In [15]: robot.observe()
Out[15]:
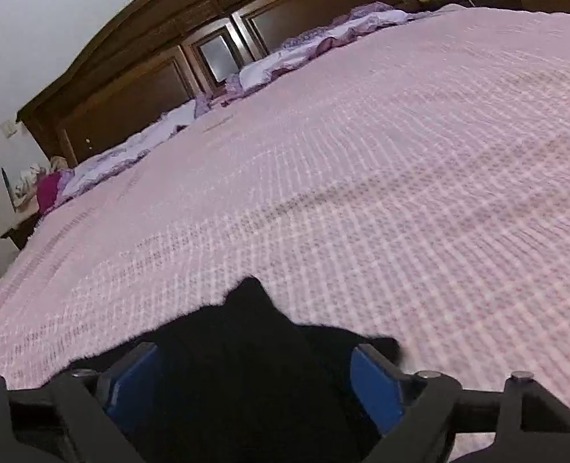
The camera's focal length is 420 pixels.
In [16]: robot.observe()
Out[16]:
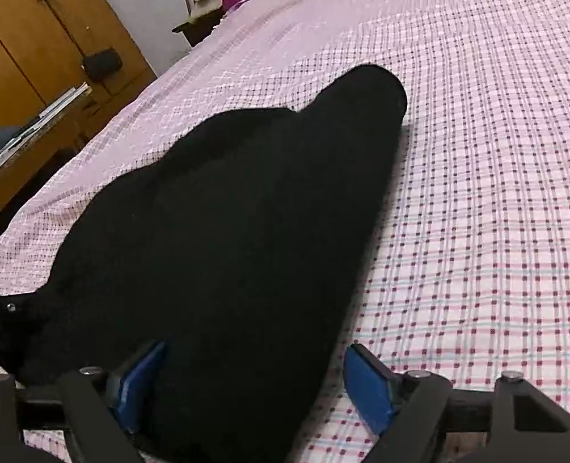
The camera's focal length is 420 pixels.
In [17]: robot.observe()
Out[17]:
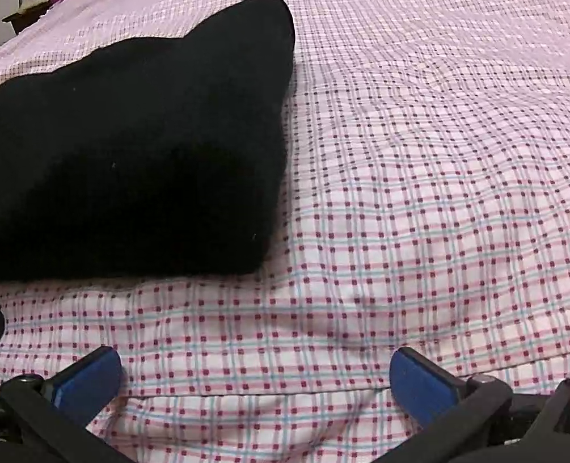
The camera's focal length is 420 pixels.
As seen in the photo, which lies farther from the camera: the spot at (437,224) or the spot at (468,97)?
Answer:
The spot at (468,97).
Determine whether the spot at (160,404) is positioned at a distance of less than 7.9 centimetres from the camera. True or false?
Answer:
False.
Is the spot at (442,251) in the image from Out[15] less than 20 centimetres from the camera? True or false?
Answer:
False.
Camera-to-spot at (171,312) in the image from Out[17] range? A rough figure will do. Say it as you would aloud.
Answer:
Eighteen centimetres.
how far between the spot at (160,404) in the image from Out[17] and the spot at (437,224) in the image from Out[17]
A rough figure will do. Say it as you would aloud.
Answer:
Fourteen centimetres.
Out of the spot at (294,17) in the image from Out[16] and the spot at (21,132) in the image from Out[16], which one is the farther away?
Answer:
The spot at (21,132) in the image from Out[16].
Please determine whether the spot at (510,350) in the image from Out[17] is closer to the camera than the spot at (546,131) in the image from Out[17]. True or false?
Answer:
True.
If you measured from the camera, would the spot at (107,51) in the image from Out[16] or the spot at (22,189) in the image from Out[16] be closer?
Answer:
The spot at (22,189) in the image from Out[16].
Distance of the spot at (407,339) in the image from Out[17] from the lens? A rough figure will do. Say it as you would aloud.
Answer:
Eighteen centimetres.
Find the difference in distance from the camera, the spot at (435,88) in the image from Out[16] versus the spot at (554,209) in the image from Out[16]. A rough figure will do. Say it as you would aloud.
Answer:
Thirteen centimetres.
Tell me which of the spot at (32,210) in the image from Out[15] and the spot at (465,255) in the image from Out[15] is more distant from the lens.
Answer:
The spot at (32,210) in the image from Out[15].
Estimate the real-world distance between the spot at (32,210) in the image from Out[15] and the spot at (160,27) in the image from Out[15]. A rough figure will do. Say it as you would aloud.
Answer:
One hundred six centimetres.
